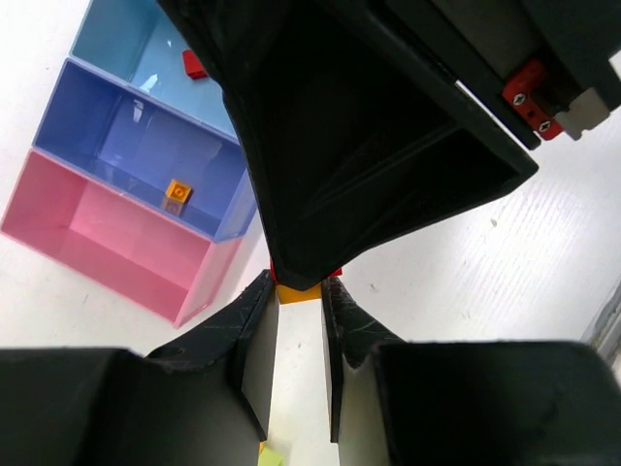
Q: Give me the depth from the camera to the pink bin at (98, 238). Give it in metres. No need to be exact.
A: 0.36
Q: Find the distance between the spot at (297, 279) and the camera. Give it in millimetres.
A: 119
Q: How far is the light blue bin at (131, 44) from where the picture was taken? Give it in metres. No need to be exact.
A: 0.33
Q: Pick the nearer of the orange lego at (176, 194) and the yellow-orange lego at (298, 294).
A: yellow-orange lego
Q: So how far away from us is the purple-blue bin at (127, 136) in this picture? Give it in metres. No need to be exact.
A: 0.35
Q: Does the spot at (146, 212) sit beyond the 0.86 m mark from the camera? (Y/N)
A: N.
